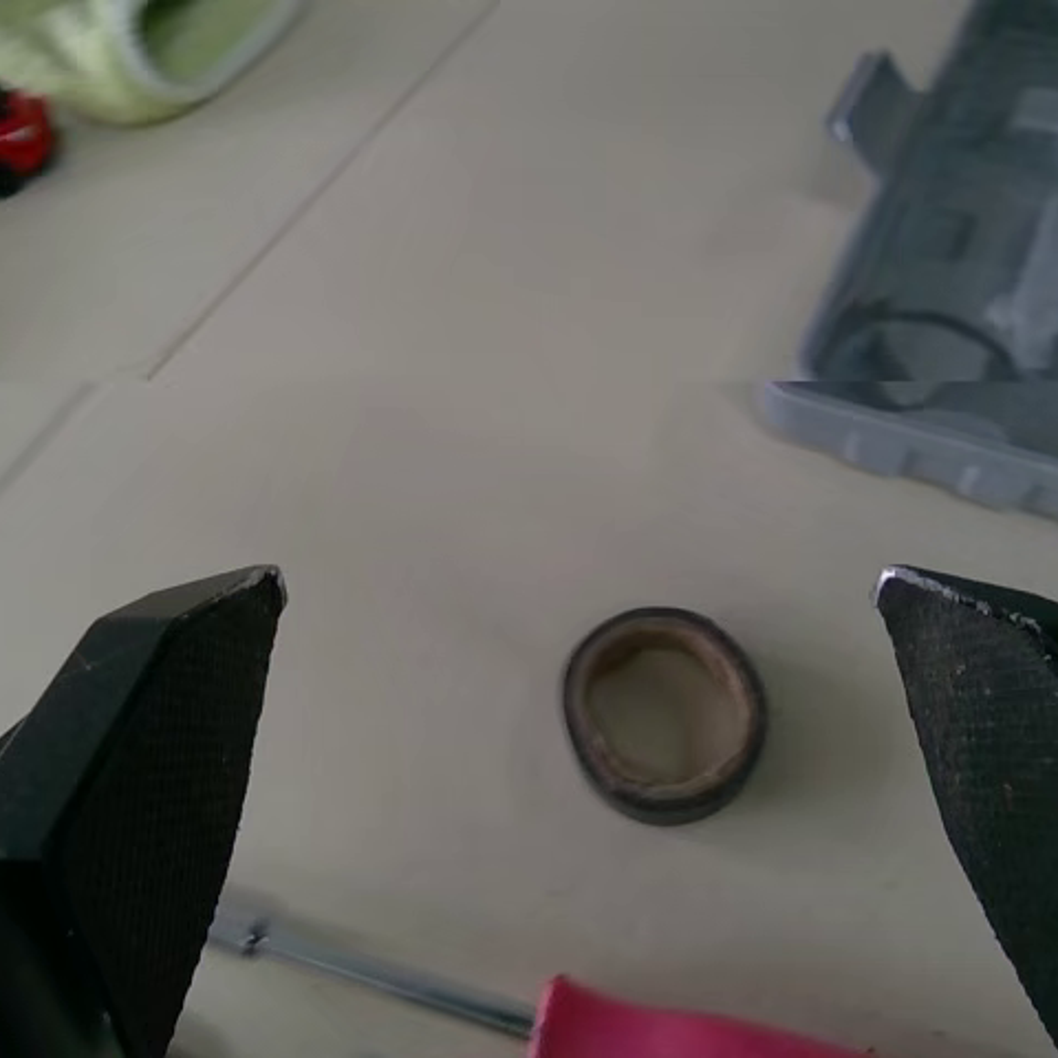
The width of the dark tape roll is 4.0 centimetres.
